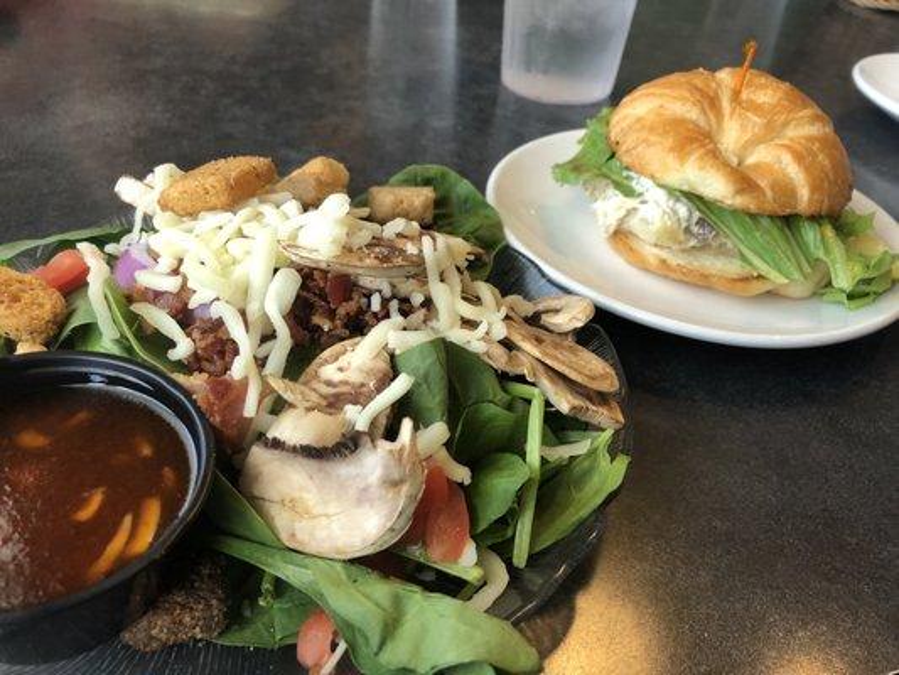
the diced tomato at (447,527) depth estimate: 0.369 m
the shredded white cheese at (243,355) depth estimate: 0.384 m
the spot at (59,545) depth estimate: 0.326 m
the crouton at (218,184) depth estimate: 0.422 m
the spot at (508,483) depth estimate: 0.373 m
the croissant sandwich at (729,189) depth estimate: 0.501 m
